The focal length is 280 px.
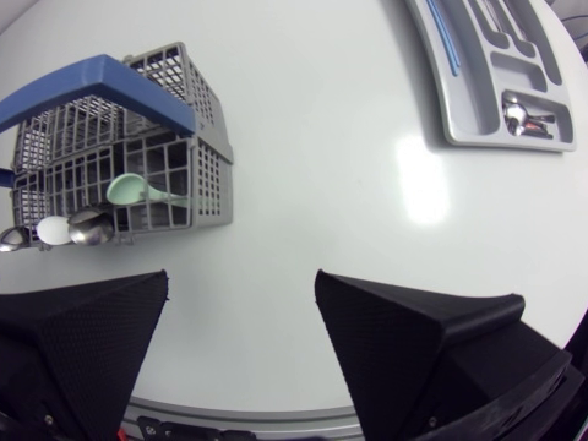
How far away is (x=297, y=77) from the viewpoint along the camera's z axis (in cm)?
28.7

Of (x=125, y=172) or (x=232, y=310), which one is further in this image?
(x=232, y=310)

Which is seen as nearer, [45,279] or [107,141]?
[107,141]

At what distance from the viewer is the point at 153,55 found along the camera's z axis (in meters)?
0.17

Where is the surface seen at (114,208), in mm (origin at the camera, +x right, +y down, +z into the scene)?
(-127, -7, 169)

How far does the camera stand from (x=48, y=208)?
0.18m

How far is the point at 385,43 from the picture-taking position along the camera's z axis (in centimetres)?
28.3

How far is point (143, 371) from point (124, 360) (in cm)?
31.9

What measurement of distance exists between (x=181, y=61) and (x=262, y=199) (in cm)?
16.0

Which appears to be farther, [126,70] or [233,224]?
[233,224]

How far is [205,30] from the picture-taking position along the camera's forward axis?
0.952 feet

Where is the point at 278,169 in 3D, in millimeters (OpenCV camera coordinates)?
(-16, -53, 289)

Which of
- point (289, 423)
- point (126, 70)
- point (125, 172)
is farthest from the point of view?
point (289, 423)

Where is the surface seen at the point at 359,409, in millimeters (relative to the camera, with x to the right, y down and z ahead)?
(25, 64, 77)

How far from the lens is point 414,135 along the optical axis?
0.931 ft

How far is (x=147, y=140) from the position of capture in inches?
6.71

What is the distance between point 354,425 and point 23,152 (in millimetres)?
476

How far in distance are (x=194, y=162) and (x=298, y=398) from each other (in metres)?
0.29

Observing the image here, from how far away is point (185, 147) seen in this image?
0.18 m

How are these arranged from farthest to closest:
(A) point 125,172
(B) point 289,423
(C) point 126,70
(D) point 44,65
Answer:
(D) point 44,65, (B) point 289,423, (A) point 125,172, (C) point 126,70

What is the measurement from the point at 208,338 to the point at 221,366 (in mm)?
40

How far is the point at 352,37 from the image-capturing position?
0.28m

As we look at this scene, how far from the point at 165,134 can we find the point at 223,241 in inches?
5.79
